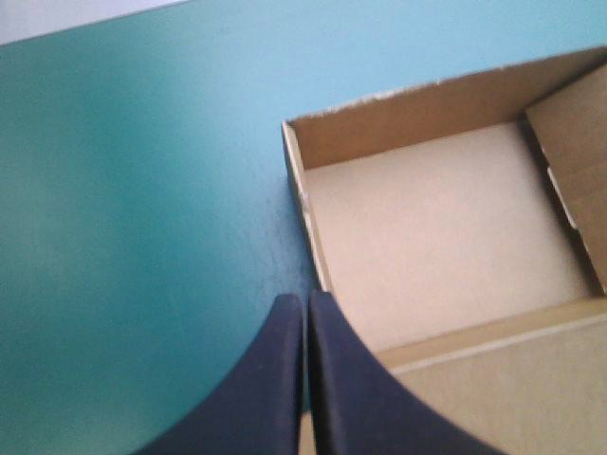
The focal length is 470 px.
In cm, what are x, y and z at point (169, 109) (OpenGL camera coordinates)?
(-12.9, 9.4, -46.6)

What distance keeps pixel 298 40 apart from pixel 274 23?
3.2 centimetres

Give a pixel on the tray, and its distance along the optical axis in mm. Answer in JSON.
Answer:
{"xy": [446, 238], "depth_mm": 421}

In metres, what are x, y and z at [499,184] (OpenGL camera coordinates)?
(0.185, 0.018, -0.437)

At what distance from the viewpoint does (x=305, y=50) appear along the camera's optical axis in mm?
486

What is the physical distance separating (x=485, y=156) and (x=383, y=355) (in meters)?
0.213

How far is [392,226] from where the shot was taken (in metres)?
0.421

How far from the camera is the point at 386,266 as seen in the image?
41.1 centimetres

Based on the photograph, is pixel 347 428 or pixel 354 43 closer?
pixel 347 428

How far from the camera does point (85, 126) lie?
460 mm

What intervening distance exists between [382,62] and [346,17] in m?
0.065

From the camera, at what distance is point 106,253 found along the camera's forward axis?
0.420 metres

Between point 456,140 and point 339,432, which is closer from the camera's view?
point 339,432

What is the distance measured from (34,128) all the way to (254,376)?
0.469 m

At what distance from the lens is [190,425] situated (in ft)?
0.214

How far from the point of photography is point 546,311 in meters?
0.385

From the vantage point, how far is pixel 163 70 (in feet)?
1.577
